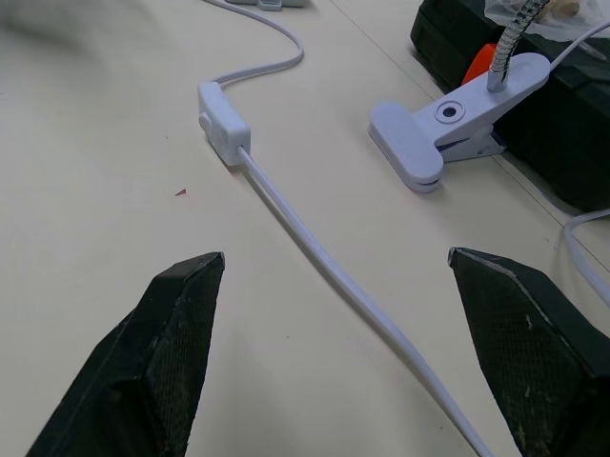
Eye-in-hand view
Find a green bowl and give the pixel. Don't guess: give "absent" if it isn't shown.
absent
